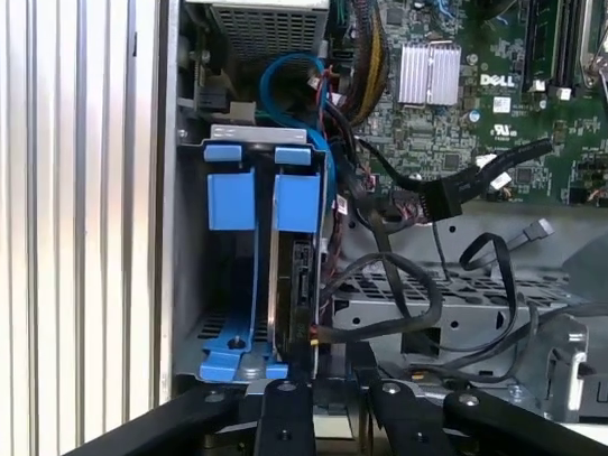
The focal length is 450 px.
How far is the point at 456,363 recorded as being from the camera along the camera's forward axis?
0.871 feet

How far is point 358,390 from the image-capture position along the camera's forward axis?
12.5cm

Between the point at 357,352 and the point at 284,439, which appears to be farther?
the point at 357,352

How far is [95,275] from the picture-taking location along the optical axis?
0.37 m

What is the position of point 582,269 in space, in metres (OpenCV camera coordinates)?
(0.192, 0.029, 0.308)

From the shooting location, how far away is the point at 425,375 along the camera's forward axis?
25.8 centimetres

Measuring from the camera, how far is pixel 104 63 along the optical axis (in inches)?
13.82

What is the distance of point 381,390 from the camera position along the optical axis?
11.6cm

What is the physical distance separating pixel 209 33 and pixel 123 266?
0.734ft

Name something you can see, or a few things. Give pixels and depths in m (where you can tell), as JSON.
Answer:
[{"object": "disk", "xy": [293, 275], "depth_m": 0.216}, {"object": "black wire connector", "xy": [451, 189]}]

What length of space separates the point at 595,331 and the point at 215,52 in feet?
0.92

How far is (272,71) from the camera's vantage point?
25.8 cm

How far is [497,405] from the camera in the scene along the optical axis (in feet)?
0.34

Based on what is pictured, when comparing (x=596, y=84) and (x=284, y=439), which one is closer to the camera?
(x=284, y=439)

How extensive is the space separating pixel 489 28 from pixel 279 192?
238 millimetres

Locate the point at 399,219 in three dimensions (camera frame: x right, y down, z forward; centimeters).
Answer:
(7.3, -0.7, 34.0)

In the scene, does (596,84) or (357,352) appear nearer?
(357,352)

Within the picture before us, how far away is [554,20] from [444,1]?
76mm
